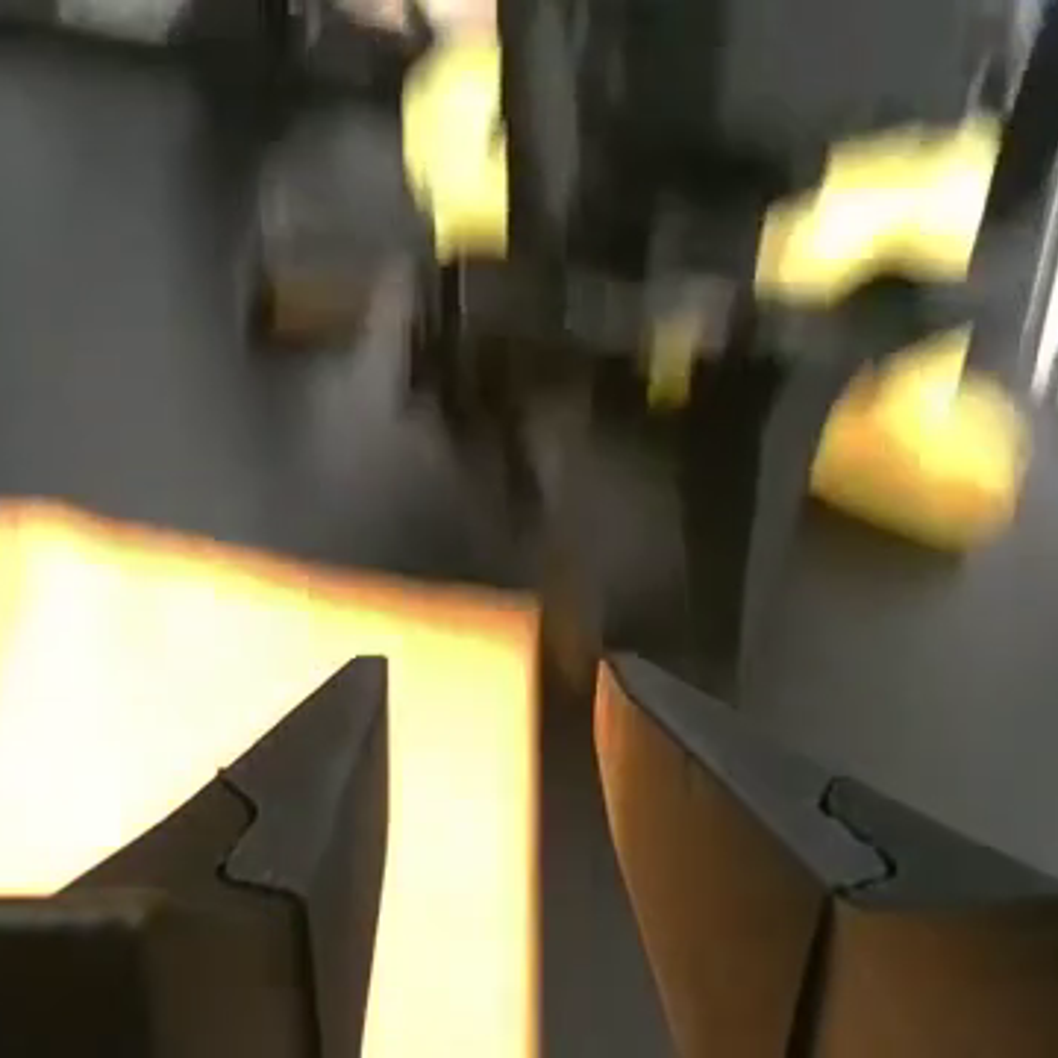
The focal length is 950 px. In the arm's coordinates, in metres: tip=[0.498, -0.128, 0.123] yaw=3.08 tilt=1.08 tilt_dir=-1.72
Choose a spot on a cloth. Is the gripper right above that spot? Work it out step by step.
Cloth: at (139, 706)
Spot straight below the gripper: (368, 1004)
Error right in the image ≈ -0.059 m
Error up in the image ≈ 0.065 m
Image right, in the arm's axes = (cos(yaw), sin(yaw)) = (cos(3.08), sin(3.08)) = (-0.998, 0.062)
Image up, in the arm's axes = (-sin(yaw), cos(yaw)) = (-0.062, -0.998)
Move = error right * image right + error up * image up = -0.059 * (-0.998, 0.062) + 0.065 * (-0.062, -0.998) = (0.055, -0.069) m
Target = tip + move = (0.498, -0.128) + (0.055, -0.069) = (0.553, -0.197) m
Distance to move = sqrt(0.055^2 + (-0.069)^2) = 0.088 m
Lined up (within 0.02 m)? 0.088 >= 0.02, so no
